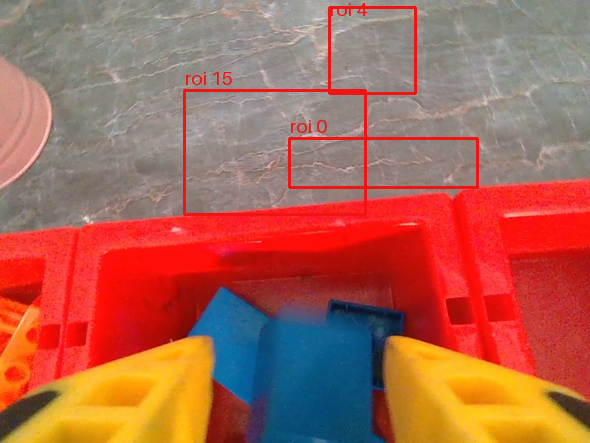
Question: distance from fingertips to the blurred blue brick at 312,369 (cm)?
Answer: 1.7cm

